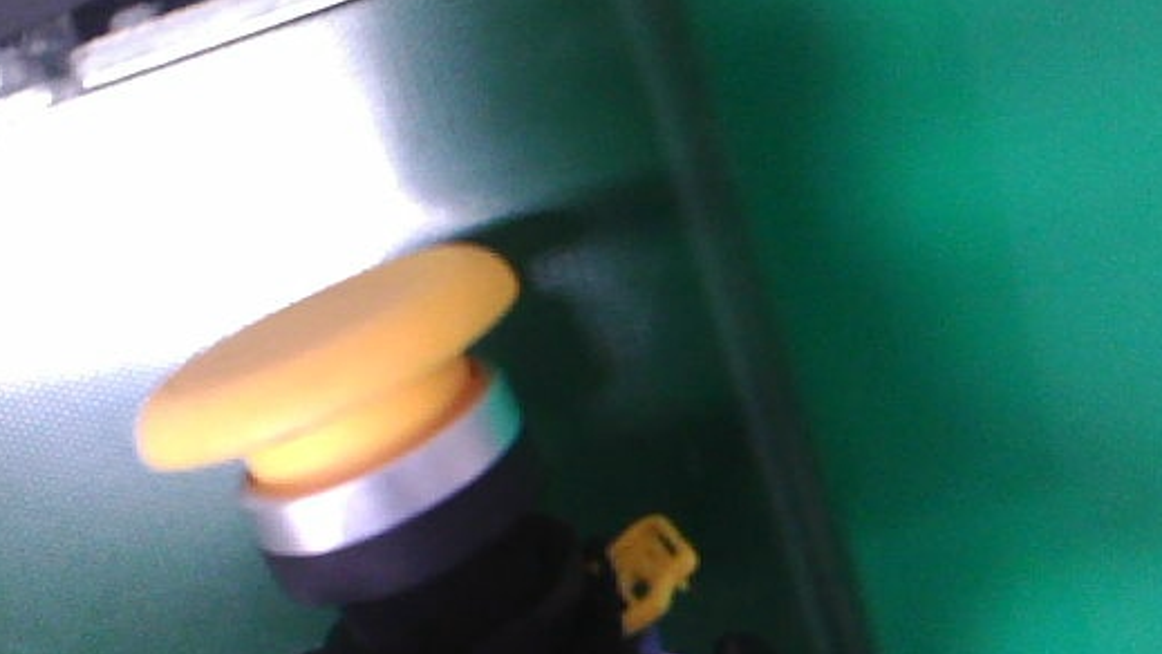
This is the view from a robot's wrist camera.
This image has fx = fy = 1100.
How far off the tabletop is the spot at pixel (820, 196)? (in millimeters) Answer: 0 millimetres
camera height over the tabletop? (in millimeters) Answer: 217 millimetres
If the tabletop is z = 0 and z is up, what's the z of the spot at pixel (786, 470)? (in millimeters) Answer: 68 millimetres
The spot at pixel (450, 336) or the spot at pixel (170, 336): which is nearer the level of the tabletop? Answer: the spot at pixel (170, 336)
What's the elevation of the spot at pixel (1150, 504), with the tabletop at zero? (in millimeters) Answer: 0 millimetres
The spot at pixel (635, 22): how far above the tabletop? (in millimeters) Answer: 68 millimetres
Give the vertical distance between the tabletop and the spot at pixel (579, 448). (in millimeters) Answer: 70 millimetres
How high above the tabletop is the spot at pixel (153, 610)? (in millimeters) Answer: 70 millimetres
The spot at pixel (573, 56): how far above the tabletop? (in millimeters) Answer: 69 millimetres
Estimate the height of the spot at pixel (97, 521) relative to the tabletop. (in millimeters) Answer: 70 millimetres
